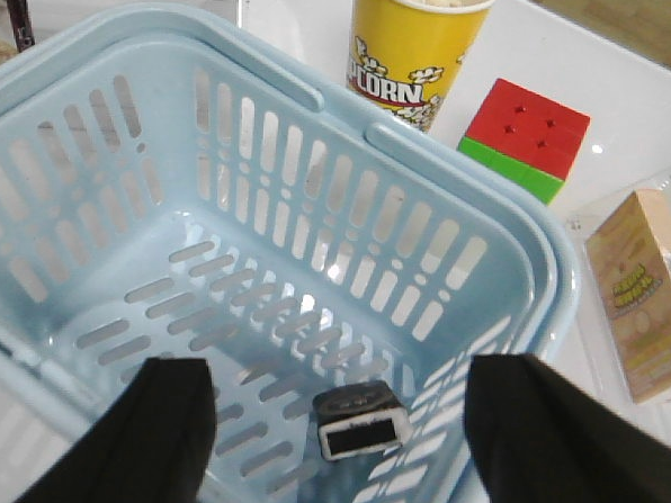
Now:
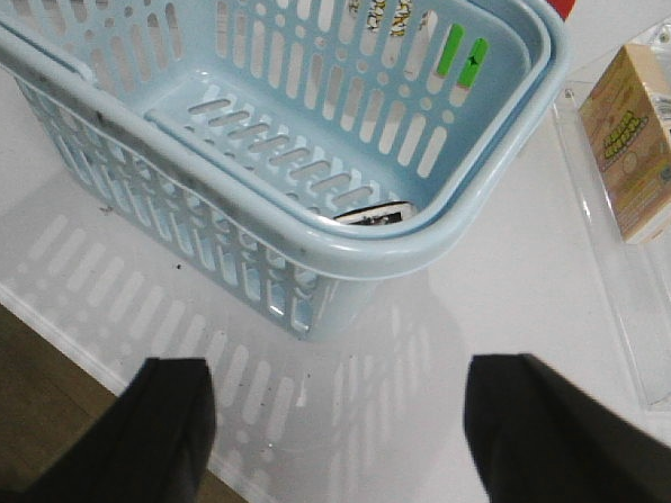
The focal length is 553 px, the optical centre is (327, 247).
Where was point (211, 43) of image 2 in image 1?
[193, 186]
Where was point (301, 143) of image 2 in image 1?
[288, 291]
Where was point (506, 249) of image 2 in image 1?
hidden
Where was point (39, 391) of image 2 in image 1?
hidden
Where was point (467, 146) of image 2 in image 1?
[466, 332]
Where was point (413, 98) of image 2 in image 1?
[407, 272]
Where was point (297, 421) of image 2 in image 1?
out of view
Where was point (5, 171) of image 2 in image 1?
out of view
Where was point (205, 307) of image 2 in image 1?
out of view
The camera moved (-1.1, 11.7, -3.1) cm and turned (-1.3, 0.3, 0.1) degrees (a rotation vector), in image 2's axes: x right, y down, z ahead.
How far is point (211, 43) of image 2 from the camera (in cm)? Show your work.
Match in image 1: (193, 186)
Lens distortion: small
Without the rotation = (193, 186) rotated by (1.3, -0.3, -0.1) degrees = (189, 173)
Parallax in y = 173 - 43 = 130 px
Pixels from centre = 173 - 247 = -74 px
Depth = (focal length * move down - pixels from centre * move ahead) / parallax = (553 * 11.7 - (-74) * (-3.1)) / 130 = (6470.1 - 229.4) / 130 = 6240.7 / 130 = 48.0 cm
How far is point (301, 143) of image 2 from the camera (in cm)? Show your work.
Match in image 1: (288, 291)
Lens distortion: small
Without the rotation = (288, 291) rotated by (1.3, -0.3, -0.1) degrees = (285, 278)
Parallax in y = 278 - 143 = 135 px
Pixels from centre = 278 - 247 = 31 px
Depth = (focal length * move down - pixels from centre * move ahead) / parallax = (553 * 11.7 - 31 * (-3.1)) / 135 = (6470.1 - (-96.1)) / 135 = 6566.2 / 135 = 48.6 cm
